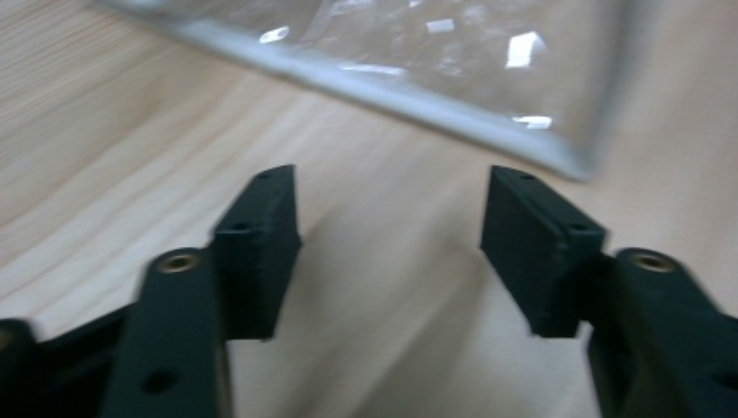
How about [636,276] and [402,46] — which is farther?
[402,46]

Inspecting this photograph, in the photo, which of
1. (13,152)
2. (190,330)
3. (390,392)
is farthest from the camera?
(13,152)

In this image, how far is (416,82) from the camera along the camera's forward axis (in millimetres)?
140

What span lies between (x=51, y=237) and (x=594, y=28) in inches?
8.31

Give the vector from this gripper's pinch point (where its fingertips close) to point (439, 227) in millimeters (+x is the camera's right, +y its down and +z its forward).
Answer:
(17, 10, 9)

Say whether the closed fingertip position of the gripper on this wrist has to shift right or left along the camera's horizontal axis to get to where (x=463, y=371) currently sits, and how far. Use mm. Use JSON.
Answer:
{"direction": "right", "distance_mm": 20}

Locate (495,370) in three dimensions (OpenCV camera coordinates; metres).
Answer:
(0.034, 0.043, 0.101)

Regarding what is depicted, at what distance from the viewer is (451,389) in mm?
98

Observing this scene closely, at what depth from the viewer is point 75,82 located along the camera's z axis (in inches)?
5.24

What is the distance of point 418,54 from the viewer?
5.73 inches

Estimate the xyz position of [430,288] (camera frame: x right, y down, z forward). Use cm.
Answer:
(1.8, 2.3, 10.9)

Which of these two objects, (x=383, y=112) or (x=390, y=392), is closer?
(x=390, y=392)

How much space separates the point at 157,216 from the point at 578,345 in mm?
127

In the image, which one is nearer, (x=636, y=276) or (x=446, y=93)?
(x=636, y=276)

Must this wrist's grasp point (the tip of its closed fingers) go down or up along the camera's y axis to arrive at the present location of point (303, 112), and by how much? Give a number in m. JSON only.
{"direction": "up", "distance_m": 0.029}

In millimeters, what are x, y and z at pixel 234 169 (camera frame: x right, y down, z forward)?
(-44, -13, 122)

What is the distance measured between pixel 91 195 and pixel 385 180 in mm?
91

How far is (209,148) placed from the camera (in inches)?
4.89

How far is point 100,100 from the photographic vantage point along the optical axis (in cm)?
13.0

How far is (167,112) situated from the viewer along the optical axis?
0.425 ft

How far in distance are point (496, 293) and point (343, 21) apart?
118mm

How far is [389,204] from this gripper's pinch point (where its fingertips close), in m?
0.01

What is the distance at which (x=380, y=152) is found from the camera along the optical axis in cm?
12.7

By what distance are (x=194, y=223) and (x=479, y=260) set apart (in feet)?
0.28

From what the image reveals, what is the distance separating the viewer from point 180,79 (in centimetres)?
13.6

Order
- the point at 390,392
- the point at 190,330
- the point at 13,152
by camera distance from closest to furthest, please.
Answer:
the point at 190,330
the point at 390,392
the point at 13,152

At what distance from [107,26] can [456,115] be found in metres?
0.14
